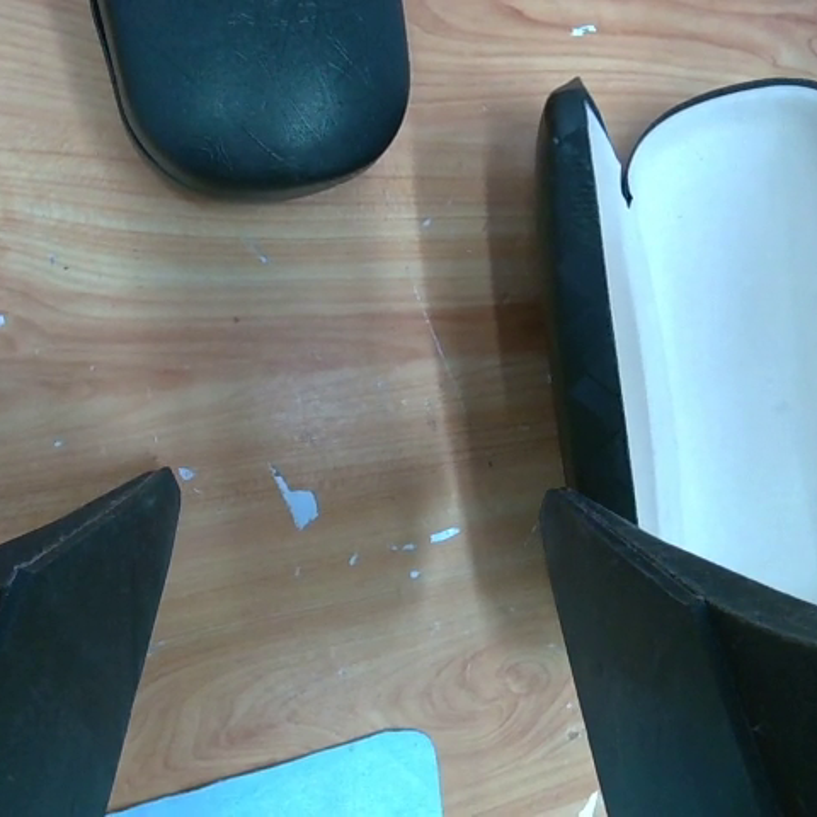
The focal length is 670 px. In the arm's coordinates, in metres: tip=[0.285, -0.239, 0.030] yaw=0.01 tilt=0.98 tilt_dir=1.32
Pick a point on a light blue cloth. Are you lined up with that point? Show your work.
Light blue cloth: at (380, 775)
Spot straight below the gripper: (328, 491)
Offset right in the picture ≈ 0.018 m
Offset up in the picture ≈ -0.074 m
Picture right, in the arm's axes = (cos(yaw), sin(yaw)) = (cos(0.01), sin(0.01)) = (1.000, 0.010)
Picture up, in the arm's axes = (-sin(yaw), cos(yaw)) = (-0.010, 1.000)
Move = offset right * picture right + offset up * picture up = 0.018 * (1.000, 0.010) + (-0.074) * (-0.010, 1.000) = (0.019, -0.074) m
Goal = tip + move = (0.285, -0.239) + (0.019, -0.074) = (0.304, -0.313) m
Length of the move = sqrt(0.019^2 + (-0.074)^2) = 0.076 m
Lined up (within 0.02 m)? 0.076 >= 0.02, so no
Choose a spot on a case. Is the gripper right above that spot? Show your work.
Case: at (717, 535)
Spot straight below the gripper: (328, 491)
Offset right in the picture ≈ 0.116 m
Offset up in the picture ≈ -0.011 m
Picture right, in the arm's axes = (cos(yaw), sin(yaw)) = (cos(0.01), sin(0.01)) = (1.000, 0.010)
Picture up, in the arm's axes = (-sin(yaw), cos(yaw)) = (-0.010, 1.000)
Move = offset right * picture right + offset up * picture up = 0.116 * (1.000, 0.010) + (-0.011) * (-0.010, 1.000) = (0.116, -0.010) m
Goal = tip + move = (0.285, -0.239) + (0.116, -0.010) = (0.401, -0.249) m
Length of the move = sqrt(0.116^2 + (-0.010)^2) = 0.116 m
Lined up (within 0.02 m)? 0.116 >= 0.02, so no
